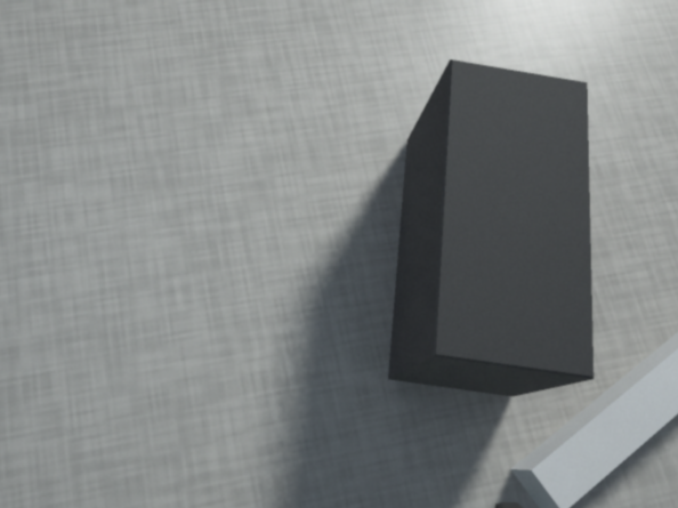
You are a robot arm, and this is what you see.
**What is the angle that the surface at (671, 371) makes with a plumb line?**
about 90 degrees

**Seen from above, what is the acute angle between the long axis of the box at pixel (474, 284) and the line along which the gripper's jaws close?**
about 82 degrees

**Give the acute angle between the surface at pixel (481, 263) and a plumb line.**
about 90 degrees

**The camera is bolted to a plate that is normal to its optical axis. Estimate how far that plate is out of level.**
about 21 degrees

